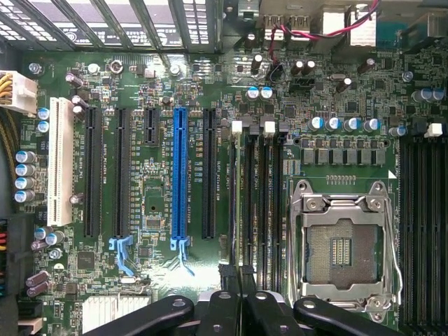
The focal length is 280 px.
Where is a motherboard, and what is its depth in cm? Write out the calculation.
Position in the image: (169, 169)
Opposite edges: (16, 194), (409, 189)
Span in pixels = √((409 - 16)² + (194 - 189)²) = 393 px
Actual span ≈ 28.1 cm
Depth = focal length × actual span / span in pixels = 280 × 28.1 / 393 = 20.0 cm
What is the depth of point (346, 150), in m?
0.199
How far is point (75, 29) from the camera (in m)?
0.173
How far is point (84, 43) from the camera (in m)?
0.191
